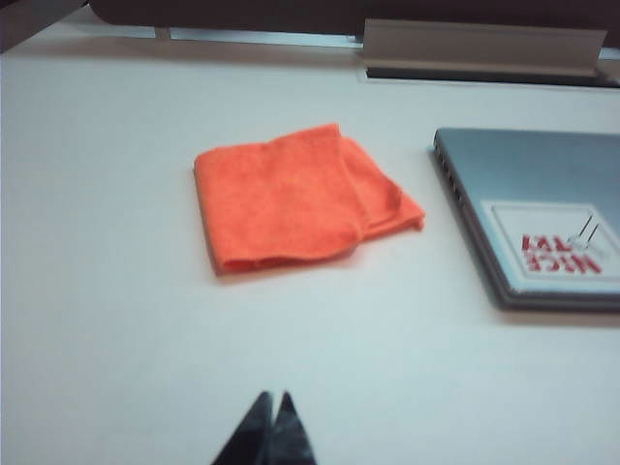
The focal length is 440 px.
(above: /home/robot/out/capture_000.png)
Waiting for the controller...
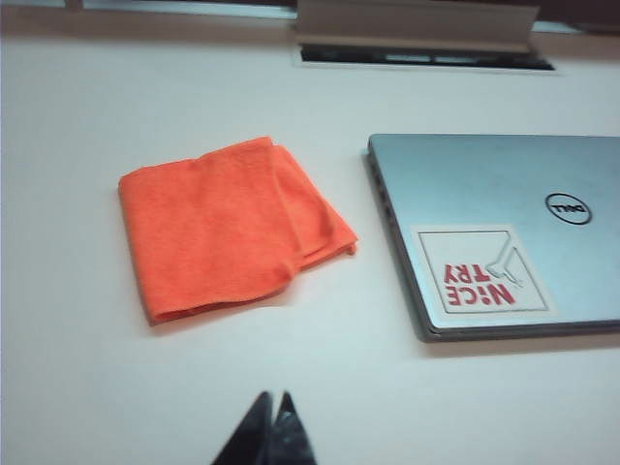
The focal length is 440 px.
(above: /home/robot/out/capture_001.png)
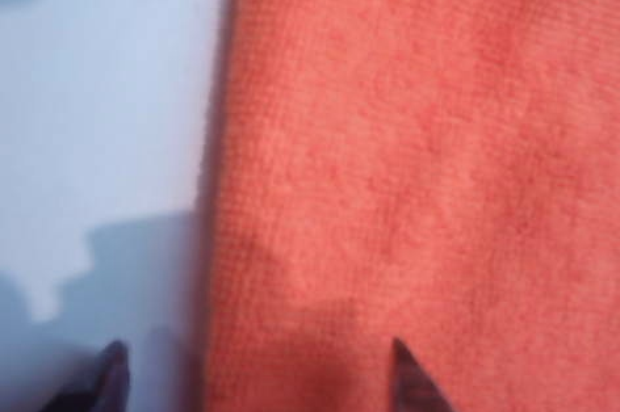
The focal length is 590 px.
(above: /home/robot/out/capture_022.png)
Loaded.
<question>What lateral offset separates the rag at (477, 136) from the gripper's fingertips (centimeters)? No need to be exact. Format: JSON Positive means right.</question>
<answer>{"right_cm": 4}</answer>
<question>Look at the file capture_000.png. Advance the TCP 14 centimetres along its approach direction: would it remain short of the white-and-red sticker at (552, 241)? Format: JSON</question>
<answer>{"answer": true}</answer>
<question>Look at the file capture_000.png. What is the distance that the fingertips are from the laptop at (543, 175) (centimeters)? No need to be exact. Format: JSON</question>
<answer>{"answer_cm": 36}</answer>
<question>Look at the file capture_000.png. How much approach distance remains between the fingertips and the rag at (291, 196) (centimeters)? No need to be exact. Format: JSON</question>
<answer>{"answer_cm": 26}</answer>
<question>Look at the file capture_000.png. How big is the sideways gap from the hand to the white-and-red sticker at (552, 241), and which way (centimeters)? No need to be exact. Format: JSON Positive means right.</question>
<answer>{"right_cm": 17}</answer>
